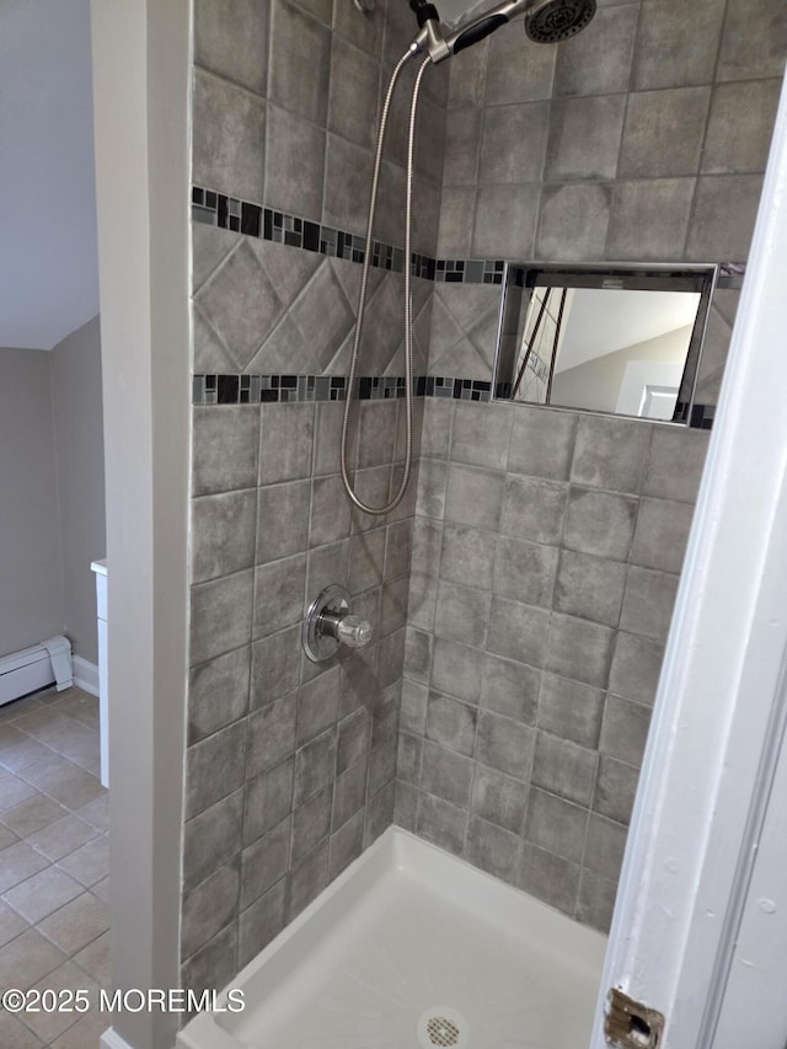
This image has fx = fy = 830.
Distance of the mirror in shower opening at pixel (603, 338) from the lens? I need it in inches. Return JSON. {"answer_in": 66.0}
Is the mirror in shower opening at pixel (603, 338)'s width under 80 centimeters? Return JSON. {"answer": true}
